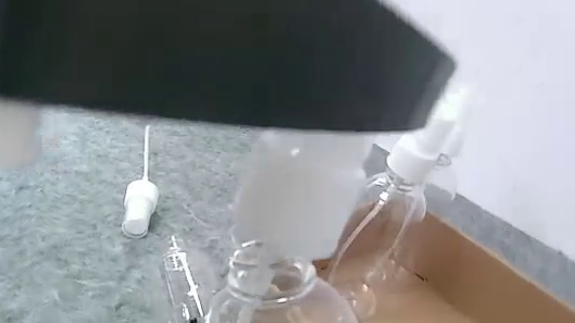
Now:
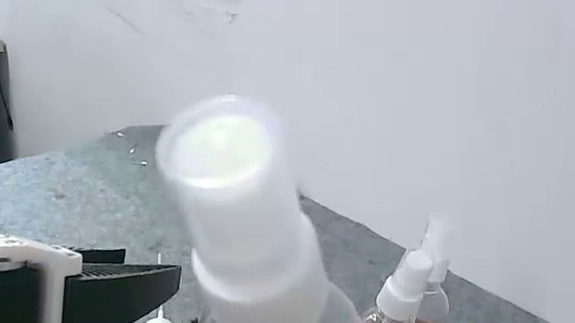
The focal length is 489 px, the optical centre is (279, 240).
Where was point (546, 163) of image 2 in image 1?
[566, 70]
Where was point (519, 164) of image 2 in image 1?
[538, 71]
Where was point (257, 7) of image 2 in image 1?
out of view
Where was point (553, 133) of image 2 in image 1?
out of view
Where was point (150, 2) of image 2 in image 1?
out of view
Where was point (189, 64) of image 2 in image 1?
out of view
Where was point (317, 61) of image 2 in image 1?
out of view
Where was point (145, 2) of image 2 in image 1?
out of view
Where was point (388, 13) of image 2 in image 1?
out of view
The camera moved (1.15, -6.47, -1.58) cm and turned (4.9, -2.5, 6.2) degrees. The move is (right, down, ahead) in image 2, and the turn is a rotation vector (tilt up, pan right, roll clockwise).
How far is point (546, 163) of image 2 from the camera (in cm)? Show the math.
Match in image 1: (566, 70)
Lens distortion: small
Corrected for the turn = (566, 70) rotated by (-4.9, 2.5, -6.2) degrees = (569, 81)
Shift in y = 81 − 163 = -82 px
Pixels from centre = 81 − 240 = -159 px
Depth = (focal length × move down − pixels from centre × move ahead) / shift = (489 × (-6.47) − (-159) × (-1.58)) / (-82) = (-3163.83 − 251.22) / (-82) = -3415.05 / (-82) = 41.6 cm
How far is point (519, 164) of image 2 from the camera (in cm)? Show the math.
Match in image 1: (538, 71)
Lens distortion: small
Corrected for the turn = (538, 71) rotated by (-4.9, 2.5, -6.2) degrees = (541, 86)
Shift in y = 86 − 164 = -78 px
Pixels from centre = 86 − 240 = -154 px
Depth = (focal length × move down − pixels from centre × move ahead) / shift = (489 × (-6.47) − (-154) × (-1.58)) / (-78) = (-3163.83 − 243.32) / (-78) = -3407.15 / (-78) = 43.7 cm
